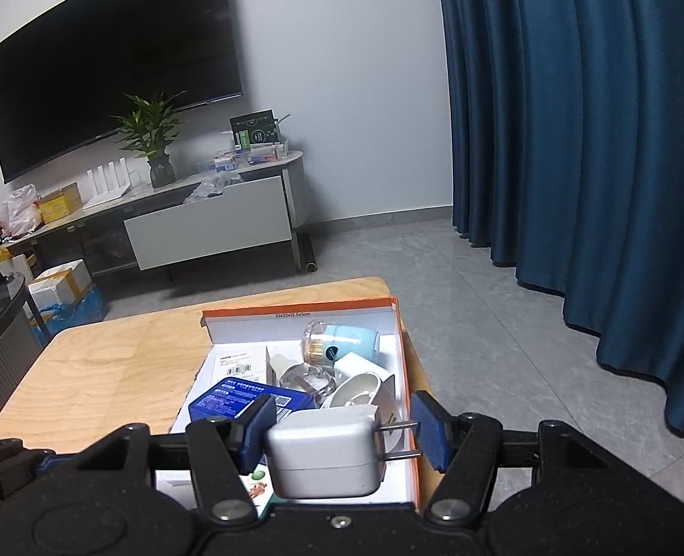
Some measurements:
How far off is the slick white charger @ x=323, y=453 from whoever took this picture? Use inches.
4 in
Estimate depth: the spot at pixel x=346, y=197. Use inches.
70 in
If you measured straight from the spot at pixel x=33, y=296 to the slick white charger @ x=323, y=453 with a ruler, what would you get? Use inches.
60 in
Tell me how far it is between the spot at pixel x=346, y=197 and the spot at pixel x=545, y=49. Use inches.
45 in
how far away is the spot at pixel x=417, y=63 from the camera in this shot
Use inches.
59 in
